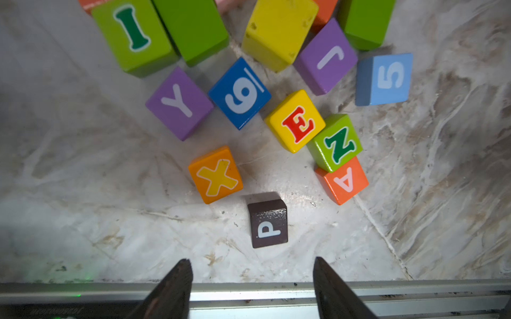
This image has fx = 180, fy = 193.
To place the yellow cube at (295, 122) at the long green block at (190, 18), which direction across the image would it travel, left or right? left
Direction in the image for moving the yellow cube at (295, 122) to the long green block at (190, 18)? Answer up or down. up
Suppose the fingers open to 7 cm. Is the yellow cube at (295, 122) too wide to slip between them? No.
